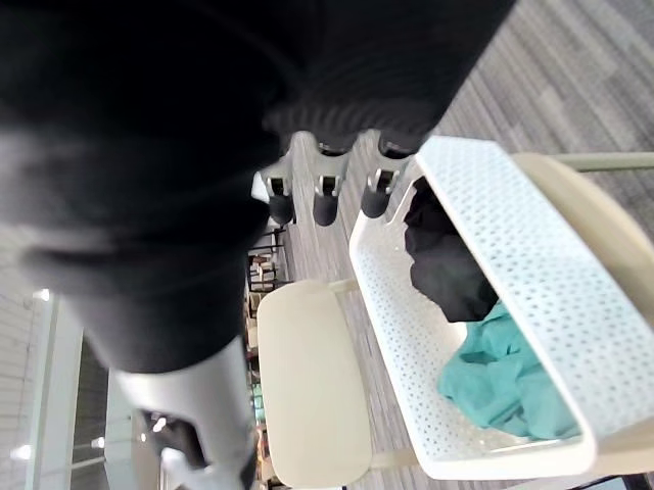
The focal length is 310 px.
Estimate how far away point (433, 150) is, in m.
0.324
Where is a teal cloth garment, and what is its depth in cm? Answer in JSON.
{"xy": [496, 380], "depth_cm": 32.4}
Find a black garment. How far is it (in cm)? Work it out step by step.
Location: (446, 273)
Endpoints: (408, 214), (474, 320)
Apparent span = sqrt((474 - 408)^2 + (320 - 214)^2) = 125 px
Real span ≈ 17.2 cm
Depth = focal length * real span / apparent span = 310 * 17.2 / 125 = 42.7 cm
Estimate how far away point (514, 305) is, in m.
0.235
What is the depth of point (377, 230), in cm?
51.8
